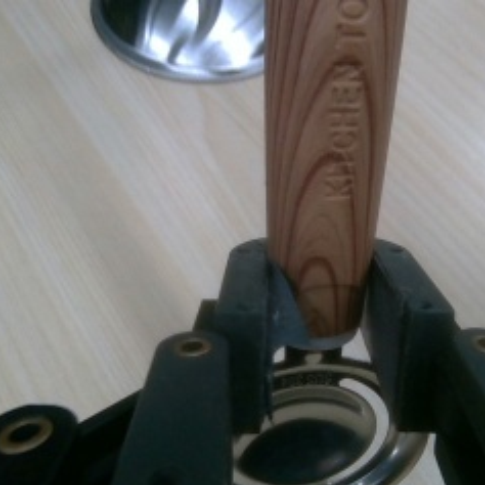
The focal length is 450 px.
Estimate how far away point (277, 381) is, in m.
0.09
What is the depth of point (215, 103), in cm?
26.1
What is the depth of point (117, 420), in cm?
6.6
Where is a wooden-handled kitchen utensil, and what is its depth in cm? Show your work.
Position in the image: (332, 131)
Edge pixels: (267, 165), (384, 169)
Size in the image = sqrt((384 - 267)**2 + (169 - 165)**2) = 117 px
True size ~ 2.3 cm
Distance from the camera = focal length * true size / size in the image = 450 * 2.3 / 117 = 8.8 cm
